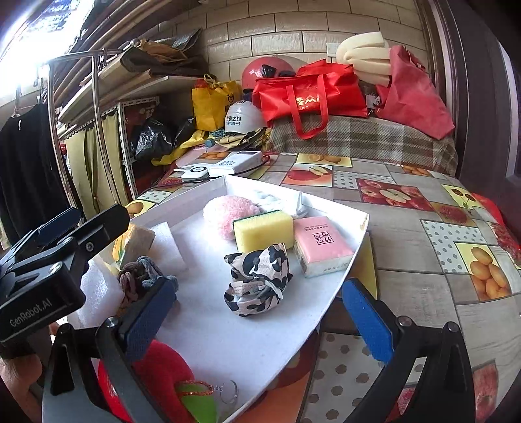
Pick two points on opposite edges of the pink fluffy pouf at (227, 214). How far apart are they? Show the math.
Physical span ≈ 5.5 cm
Edge pixels: (213, 228), (245, 198)
Apparent span = √((245 − 213)² + (228 − 198)²) = 44 px
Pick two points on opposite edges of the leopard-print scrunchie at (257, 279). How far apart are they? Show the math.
Physical span ≈ 5.4 cm
Edge pixels: (250, 251), (264, 312)
Apparent span = √((264 − 250)² + (312 − 251)²) = 63 px
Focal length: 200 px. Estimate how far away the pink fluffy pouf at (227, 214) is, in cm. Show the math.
Distance = focal length × physical span / apparent span = 200 × 5.5 / 44 = 25.0 cm
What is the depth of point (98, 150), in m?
0.92
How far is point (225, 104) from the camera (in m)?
0.81
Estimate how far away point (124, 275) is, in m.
0.14
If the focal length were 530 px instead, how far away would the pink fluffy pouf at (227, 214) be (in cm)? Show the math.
Distance = focal length × physical span / apparent span = 530 × 5.5 / 44 = 66.2 cm
